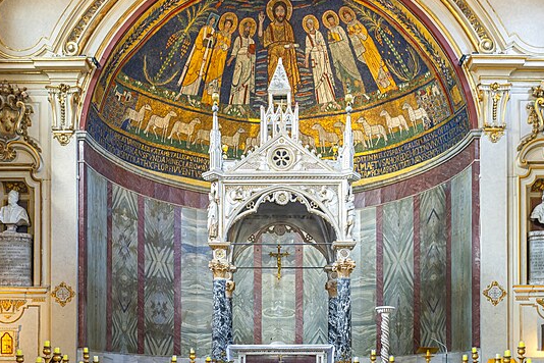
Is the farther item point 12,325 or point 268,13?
point 268,13

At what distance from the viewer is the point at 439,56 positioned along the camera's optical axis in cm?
2414

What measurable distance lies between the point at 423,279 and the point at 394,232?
1681 millimetres

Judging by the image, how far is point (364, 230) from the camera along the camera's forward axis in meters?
27.4

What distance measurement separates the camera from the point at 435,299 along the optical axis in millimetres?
25063

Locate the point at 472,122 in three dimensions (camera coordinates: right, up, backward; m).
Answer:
(4.57, 1.33, -23.10)

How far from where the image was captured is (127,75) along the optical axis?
2526cm

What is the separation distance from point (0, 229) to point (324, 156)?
9.17 m

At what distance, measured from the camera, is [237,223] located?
23624 mm

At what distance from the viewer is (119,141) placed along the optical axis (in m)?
25.6

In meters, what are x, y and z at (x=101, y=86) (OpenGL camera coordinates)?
(-4.05, 2.26, -24.08)

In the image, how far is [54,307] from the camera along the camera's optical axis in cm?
2222

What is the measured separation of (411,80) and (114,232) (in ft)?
27.4

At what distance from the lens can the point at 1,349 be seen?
22.1 meters

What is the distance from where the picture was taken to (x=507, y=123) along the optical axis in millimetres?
22850

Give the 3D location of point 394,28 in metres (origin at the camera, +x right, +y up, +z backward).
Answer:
(3.02, 3.77, -24.97)

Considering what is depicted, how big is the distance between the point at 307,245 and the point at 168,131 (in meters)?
4.78

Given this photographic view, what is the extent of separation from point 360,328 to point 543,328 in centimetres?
614

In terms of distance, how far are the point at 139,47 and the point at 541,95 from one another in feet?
31.6

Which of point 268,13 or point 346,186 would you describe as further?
point 268,13

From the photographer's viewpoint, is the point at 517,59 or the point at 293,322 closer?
the point at 517,59
